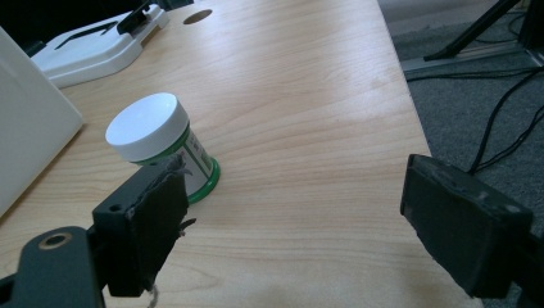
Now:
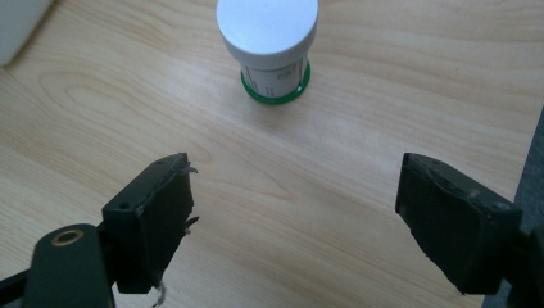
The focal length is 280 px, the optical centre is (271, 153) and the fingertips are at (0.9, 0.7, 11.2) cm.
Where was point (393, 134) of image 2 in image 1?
[303, 183]
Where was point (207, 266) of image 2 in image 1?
out of view
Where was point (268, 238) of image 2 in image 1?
out of view
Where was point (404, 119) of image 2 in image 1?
[309, 169]
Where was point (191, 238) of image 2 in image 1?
out of view
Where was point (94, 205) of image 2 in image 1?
out of view
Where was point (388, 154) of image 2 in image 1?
[305, 202]
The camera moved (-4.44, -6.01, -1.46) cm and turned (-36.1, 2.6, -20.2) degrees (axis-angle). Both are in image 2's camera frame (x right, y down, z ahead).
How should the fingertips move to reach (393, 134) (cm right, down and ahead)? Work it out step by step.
Same point in image 1: (303, 183)
Lens distortion: small
With the camera's turn undone = (303, 183) rotated by (36.1, -2.6, 20.2) degrees = (314, 5)
Disparity in y = 5 - 134 = -129 px
Pixels from centre = 5 - 153 = -148 px
Depth = (focal length * move down - pixels from centre * move ahead) / disparity = (280 * (-6.01) - (-148) * (-1.46)) / (-129) = (-1682.8 - 216.08) / (-129) = -1898.88 / (-129) = 14.7 cm
Right of the camera = (x - centre x) * depth / focal length = (393 - 271) * 14.7 / 280 = 6.4 cm
Down from the camera = (y - centre y) * depth / focal length = (134 - 153) * 14.7 / 280 = -1.0 cm
Offset = (right, down, depth) - fingertips = (6.4, -1.0, 14.7) - (0.9, 0.7, 11.2) = (5.5, -1.7, 3.5) cm
Between the fingers? no
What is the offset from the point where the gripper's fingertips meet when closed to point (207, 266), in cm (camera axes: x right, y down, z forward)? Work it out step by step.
Same point in image 1: out of view, so can't triangulate
Estimated depth ≈ 14.4 cm
Right of the camera = (x - centre x) * depth / focal length = (207 - 271) * 14.4 / 280 = -3.3 cm
Down from the camera = (y - centre y) * depth / focal length = (266 - 153) * 14.4 / 280 = 5.8 cm
Offset = (right, down, depth) - fingertips = (-3.3, 5.8, 14.4) - (0.9, 0.7, 11.2) = (-4.2, 5.1, 3.2) cm
Between the fingers? no
